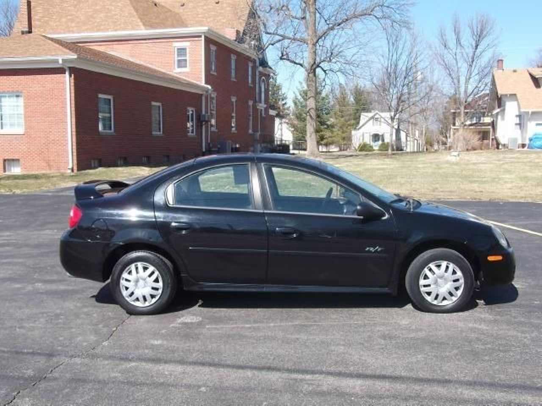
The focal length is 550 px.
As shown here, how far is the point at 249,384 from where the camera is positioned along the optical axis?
386 cm

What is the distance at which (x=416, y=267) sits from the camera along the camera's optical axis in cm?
523

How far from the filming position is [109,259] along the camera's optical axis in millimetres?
5406

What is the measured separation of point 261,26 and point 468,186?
18.4m

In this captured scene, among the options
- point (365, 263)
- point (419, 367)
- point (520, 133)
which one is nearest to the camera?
point (419, 367)

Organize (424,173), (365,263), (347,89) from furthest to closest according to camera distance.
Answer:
(347,89), (424,173), (365,263)

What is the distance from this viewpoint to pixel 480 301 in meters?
5.70

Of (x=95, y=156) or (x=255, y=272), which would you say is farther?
(x=95, y=156)

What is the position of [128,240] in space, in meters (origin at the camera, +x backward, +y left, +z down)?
(-5.28, 1.36, 0.35)

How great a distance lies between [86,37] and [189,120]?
8763mm

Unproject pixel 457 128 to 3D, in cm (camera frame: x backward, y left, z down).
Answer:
(-5972, -2014, -807)

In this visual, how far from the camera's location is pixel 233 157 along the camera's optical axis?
5.59 metres

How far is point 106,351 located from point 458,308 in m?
3.23

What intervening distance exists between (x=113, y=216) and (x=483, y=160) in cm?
2892

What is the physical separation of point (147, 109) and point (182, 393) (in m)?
25.0

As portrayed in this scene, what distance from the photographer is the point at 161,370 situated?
4.09m

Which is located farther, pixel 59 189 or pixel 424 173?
pixel 424 173

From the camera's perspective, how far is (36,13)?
117ft

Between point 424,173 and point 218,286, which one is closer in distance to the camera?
point 218,286

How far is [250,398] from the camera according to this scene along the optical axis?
366cm

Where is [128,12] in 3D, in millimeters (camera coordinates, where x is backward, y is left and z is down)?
(-34656, 8956, -11981)

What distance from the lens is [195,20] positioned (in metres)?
40.2

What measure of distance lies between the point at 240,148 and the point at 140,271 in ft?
120
